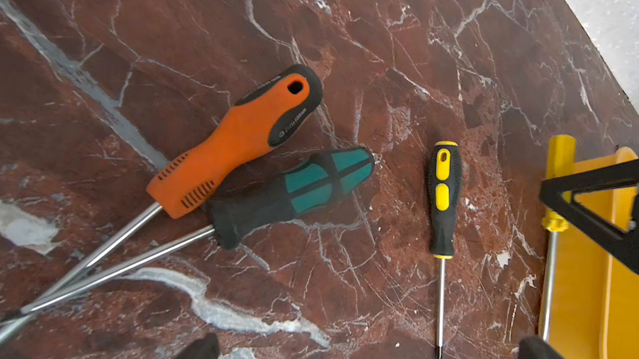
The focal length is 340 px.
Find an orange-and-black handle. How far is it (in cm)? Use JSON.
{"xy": [262, 120], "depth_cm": 16.8}
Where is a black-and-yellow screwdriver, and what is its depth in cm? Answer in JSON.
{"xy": [445, 168], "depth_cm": 25.3}
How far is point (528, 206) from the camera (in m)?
0.36
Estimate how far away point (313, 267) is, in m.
0.20
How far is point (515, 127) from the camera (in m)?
0.36
